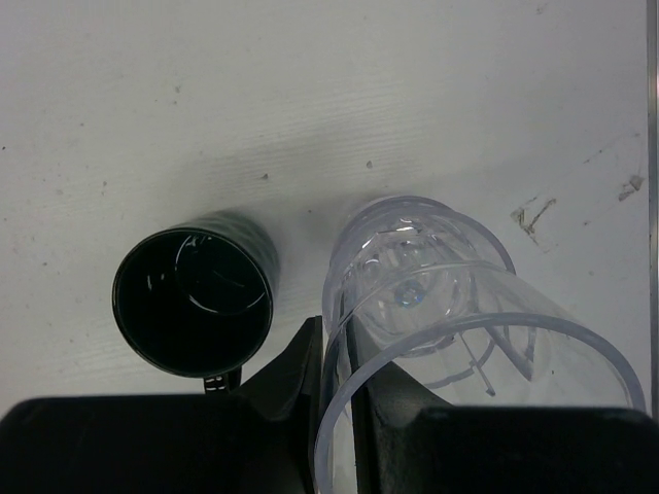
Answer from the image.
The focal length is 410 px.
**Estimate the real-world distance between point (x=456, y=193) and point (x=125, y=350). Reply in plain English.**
They're about 28.8 cm apart.

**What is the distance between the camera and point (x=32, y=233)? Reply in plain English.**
The camera is 29.5 cm from point (x=32, y=233).

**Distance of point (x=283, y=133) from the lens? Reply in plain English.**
Point (x=283, y=133) sits about 28.5 cm away.

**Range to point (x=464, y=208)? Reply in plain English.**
The depth is 30.5 cm.

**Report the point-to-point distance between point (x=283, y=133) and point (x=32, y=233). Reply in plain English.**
About 20.0 cm, straight-line.

